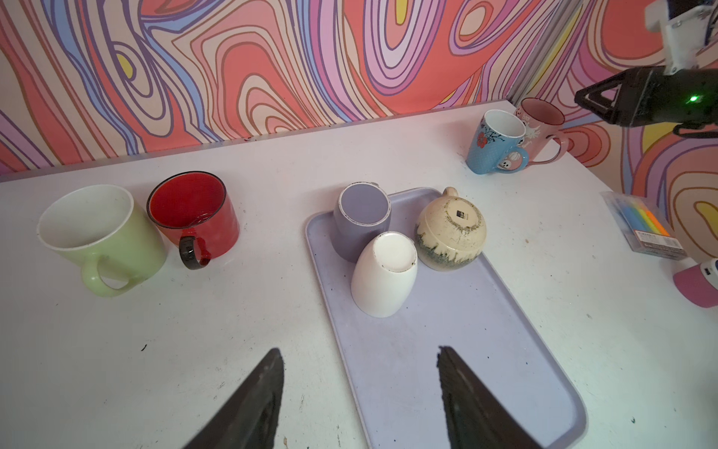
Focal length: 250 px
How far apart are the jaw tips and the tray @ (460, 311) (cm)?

about 32.0 centimeters

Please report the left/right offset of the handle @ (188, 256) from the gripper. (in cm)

left 19.7 centimeters

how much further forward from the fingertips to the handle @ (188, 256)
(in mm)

about 183 millimeters

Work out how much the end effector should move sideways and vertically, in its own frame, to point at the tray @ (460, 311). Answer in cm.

right 14.8 centimeters, down 18.9 centimeters

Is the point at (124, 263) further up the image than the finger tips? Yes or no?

yes

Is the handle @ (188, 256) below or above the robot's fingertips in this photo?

above

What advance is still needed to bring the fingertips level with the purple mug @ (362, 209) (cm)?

about 25.1 centimeters

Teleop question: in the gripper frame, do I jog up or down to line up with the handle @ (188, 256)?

down

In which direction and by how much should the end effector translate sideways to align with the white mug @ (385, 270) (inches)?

right 1.2 inches

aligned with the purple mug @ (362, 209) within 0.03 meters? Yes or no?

no

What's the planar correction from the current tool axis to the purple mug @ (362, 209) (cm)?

right 0.6 centimeters, down 5.3 centimeters

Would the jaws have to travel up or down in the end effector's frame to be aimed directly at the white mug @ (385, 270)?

down

